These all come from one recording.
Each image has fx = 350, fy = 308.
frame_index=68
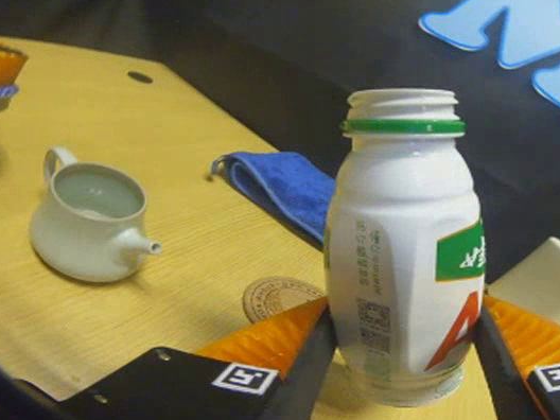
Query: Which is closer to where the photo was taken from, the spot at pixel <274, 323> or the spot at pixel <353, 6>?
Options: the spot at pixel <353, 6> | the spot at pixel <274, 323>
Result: the spot at pixel <274, 323>
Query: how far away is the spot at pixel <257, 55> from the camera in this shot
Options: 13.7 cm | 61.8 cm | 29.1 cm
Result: 61.8 cm
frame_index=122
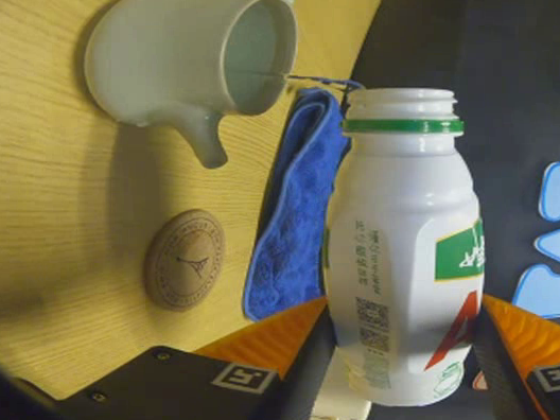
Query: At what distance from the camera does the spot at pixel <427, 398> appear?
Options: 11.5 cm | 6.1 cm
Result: 11.5 cm
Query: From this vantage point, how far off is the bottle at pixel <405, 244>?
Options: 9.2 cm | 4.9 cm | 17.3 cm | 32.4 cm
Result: 9.2 cm
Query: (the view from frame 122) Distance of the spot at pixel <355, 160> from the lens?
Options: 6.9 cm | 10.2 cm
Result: 10.2 cm
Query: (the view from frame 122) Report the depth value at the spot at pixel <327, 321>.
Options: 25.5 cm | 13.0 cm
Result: 13.0 cm
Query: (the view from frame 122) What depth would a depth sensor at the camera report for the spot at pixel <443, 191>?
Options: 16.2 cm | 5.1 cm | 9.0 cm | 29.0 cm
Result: 9.0 cm
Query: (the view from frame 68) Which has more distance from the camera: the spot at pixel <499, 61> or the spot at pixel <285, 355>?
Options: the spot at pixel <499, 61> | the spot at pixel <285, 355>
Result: the spot at pixel <499, 61>
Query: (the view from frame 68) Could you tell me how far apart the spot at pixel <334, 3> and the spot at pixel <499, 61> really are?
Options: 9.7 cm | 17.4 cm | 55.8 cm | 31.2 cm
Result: 31.2 cm
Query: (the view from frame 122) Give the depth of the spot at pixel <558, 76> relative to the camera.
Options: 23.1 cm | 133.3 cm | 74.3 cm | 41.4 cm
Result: 41.4 cm
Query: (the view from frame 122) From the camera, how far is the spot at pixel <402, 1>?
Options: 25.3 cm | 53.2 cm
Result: 53.2 cm
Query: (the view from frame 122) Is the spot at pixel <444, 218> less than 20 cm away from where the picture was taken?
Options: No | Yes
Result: Yes
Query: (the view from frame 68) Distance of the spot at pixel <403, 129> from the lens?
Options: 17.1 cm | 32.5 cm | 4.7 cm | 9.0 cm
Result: 9.0 cm
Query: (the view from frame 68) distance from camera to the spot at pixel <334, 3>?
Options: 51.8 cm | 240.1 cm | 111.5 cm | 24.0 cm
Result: 51.8 cm
